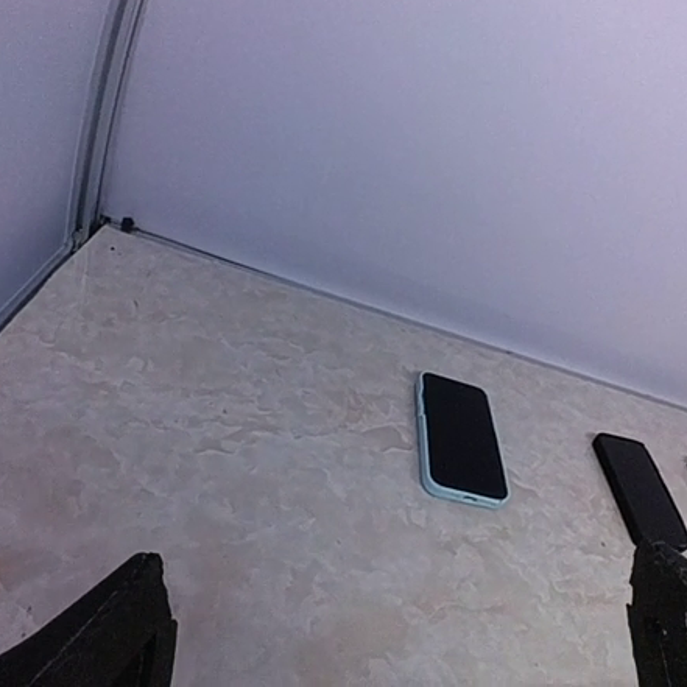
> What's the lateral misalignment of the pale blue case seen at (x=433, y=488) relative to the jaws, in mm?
Right 32 mm.
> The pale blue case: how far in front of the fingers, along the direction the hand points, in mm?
Approx. 246 mm.
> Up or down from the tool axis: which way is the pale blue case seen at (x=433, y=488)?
Down.
